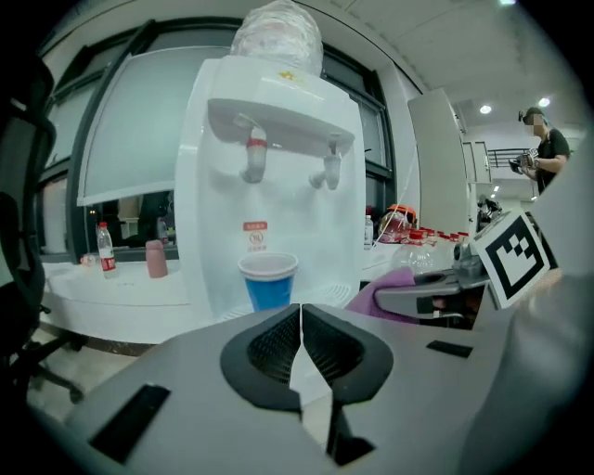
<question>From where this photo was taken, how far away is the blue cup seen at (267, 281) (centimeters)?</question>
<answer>14.1 centimeters.</answer>
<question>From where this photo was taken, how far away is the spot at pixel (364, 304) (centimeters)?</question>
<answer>16.5 centimeters.</answer>
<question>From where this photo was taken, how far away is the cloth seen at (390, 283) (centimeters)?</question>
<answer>15.4 centimeters.</answer>
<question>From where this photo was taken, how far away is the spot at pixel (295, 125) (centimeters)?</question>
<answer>18.4 centimeters.</answer>
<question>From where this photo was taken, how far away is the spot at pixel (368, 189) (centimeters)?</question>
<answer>139.4 centimeters.</answer>
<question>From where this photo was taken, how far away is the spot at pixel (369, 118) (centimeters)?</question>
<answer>110.3 centimeters.</answer>
